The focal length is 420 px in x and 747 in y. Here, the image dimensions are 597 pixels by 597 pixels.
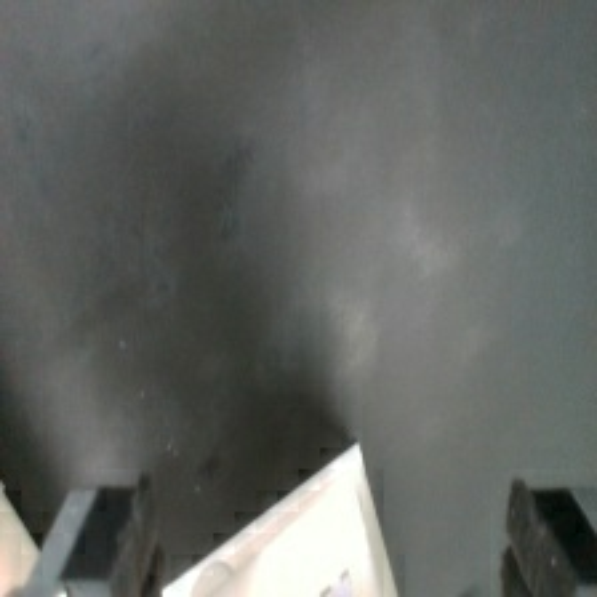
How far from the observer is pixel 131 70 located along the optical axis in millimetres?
114

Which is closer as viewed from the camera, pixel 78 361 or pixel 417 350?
pixel 78 361

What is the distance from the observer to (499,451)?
18.7 cm

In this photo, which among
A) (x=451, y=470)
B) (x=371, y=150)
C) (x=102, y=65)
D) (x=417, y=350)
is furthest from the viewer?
(x=451, y=470)

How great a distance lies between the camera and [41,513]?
148mm

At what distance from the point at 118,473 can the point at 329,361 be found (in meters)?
0.078

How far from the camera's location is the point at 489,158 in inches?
5.66

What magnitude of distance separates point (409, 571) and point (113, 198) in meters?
0.156

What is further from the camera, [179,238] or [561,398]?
[561,398]

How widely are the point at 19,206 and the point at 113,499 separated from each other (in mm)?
68

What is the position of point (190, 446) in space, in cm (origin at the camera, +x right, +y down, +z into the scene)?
(-4.1, 3.1, 15.2)

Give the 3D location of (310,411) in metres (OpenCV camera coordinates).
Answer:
(0.003, 0.025, 0.159)

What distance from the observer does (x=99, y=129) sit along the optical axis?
0.382 feet

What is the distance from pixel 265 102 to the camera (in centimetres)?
12.3

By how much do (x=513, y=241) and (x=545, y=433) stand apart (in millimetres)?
65

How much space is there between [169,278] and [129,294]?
12 millimetres

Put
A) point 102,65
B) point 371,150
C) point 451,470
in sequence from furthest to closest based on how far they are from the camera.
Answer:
point 451,470
point 371,150
point 102,65

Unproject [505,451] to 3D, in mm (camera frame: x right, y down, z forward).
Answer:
(90, 39, 188)

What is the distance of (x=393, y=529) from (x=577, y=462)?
0.092 meters

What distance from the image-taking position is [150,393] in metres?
0.143

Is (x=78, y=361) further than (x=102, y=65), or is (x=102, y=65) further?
(x=78, y=361)

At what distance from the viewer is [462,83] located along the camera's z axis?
0.440 ft

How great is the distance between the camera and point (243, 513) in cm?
16.7
